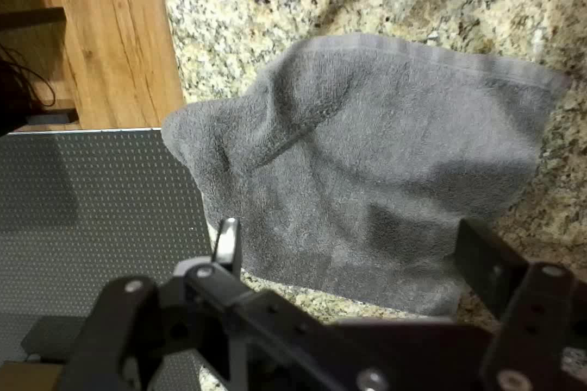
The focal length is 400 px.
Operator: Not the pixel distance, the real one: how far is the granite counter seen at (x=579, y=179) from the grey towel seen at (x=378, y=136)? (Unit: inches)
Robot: 8.6
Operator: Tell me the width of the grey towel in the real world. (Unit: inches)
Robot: 14.2
